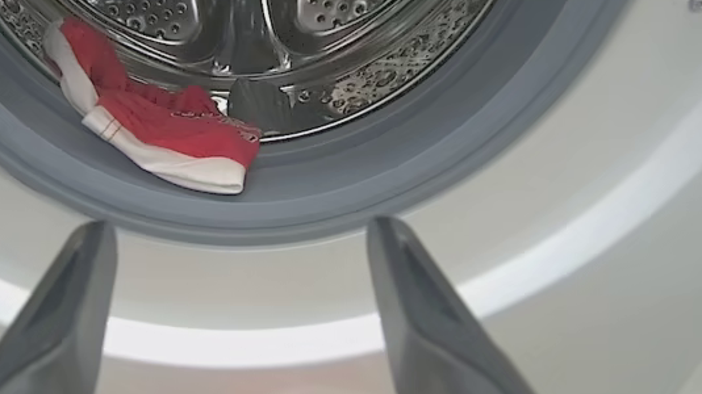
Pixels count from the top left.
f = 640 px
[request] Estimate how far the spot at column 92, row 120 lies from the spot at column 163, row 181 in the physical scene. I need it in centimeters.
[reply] 4.5
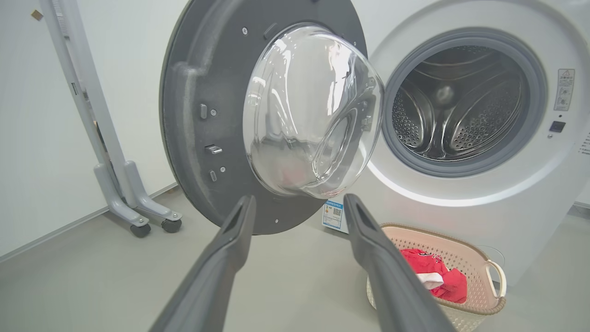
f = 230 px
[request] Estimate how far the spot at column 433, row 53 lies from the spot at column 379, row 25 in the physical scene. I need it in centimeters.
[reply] 13.1
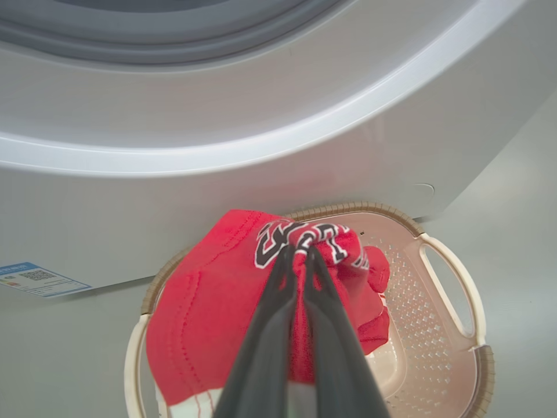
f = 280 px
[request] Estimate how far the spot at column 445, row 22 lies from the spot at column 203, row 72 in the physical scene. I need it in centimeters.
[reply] 15.4
